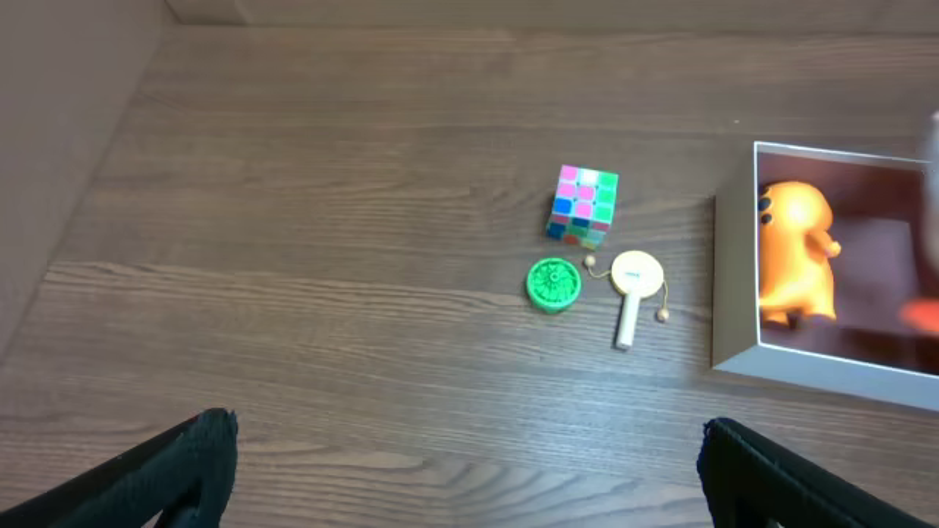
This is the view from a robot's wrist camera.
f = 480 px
Reading the photo row by row from the bottom, which of the multicoloured puzzle cube at [584, 197] or the white handle would you reach first? Answer in JSON. Answer: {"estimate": "the white handle"}
Using screen coordinates where y increases downward, is the dy needed to move a cursor from the multicoloured puzzle cube at [584, 197] to the round green ridged disc positive or negative? Answer in JSON. Answer: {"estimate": "positive"}
Which direction of camera yaw, left or right, would take the white handle farther from the middle of the image? Answer in JSON. Answer: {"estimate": "left"}
